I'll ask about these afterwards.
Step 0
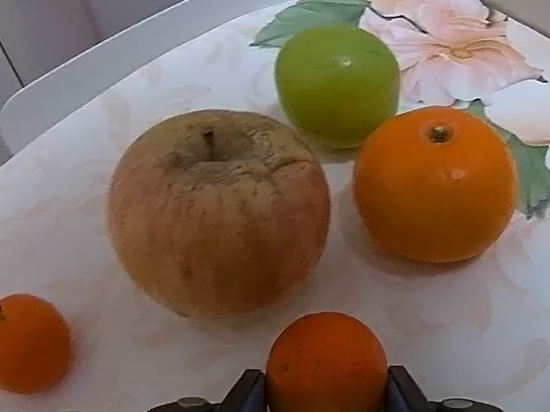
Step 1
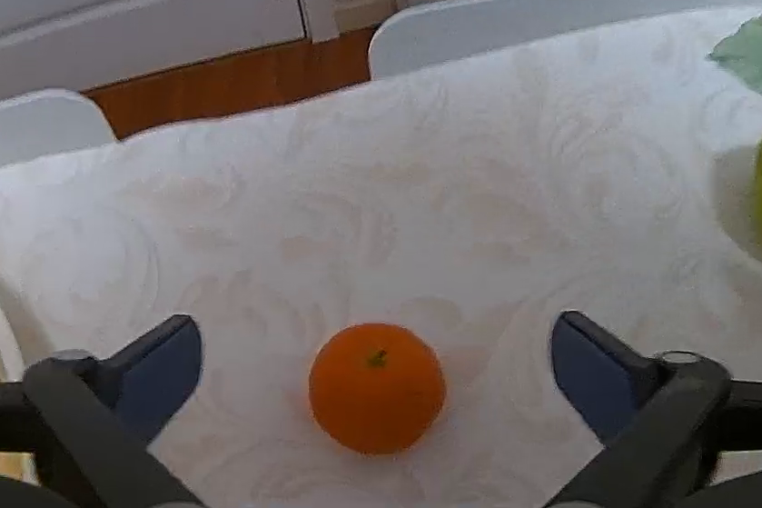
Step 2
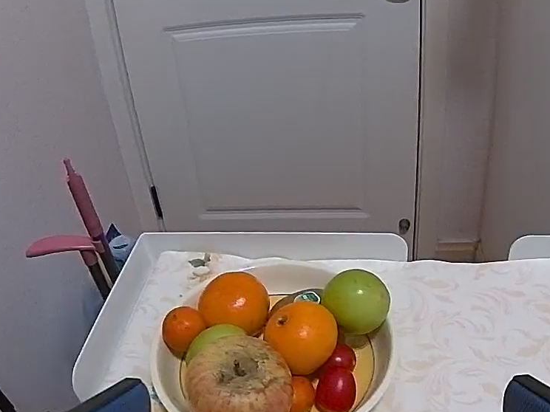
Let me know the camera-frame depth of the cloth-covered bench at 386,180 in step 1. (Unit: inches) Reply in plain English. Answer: Somewhere near 9.4 inches.
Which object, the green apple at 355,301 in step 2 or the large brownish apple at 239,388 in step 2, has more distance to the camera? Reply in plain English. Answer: It's the green apple.
